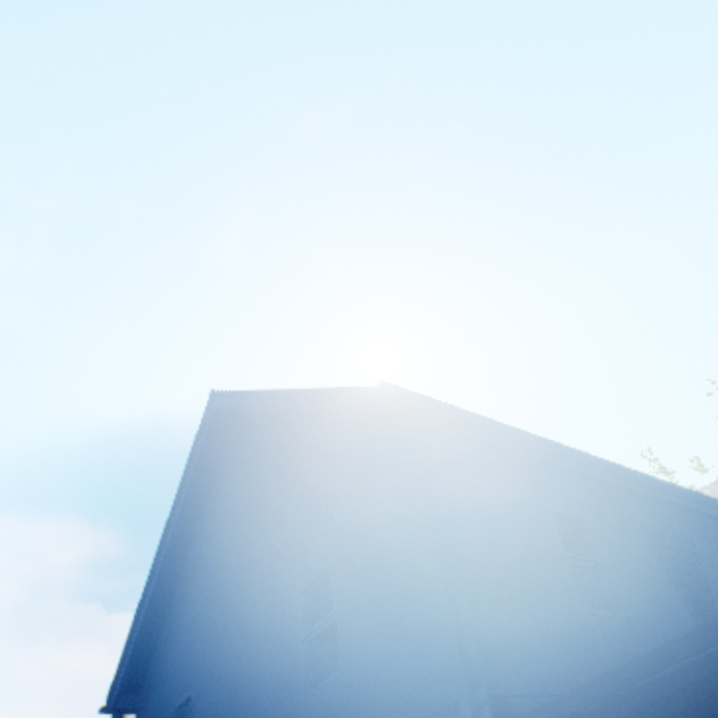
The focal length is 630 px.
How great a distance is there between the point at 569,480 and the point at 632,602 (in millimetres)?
1965

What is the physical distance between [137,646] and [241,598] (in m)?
4.21

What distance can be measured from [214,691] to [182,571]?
366cm

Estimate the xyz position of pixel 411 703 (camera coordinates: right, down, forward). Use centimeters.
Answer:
(53, 357, 613)

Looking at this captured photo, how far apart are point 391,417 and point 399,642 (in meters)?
2.58

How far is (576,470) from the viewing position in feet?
29.4

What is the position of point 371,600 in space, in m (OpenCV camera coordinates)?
(0.16, 2.92, 7.33)

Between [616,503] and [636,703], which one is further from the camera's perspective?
[616,503]

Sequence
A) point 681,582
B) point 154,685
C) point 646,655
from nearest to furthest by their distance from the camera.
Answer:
point 646,655 → point 681,582 → point 154,685

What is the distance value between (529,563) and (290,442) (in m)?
4.95

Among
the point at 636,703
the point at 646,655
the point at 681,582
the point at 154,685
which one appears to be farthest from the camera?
the point at 154,685

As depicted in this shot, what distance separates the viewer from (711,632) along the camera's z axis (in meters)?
4.00

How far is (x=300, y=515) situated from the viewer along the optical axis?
970cm

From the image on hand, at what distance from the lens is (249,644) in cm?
985

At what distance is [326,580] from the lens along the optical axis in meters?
10.4

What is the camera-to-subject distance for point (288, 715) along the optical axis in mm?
8147

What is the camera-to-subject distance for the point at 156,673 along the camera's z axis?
1321cm

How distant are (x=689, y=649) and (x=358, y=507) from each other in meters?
4.84

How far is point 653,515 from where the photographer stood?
9.67 meters

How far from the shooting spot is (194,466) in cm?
1341

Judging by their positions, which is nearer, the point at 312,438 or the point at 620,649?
the point at 620,649

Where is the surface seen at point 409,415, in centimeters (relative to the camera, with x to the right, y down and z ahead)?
(63, 73, 764)
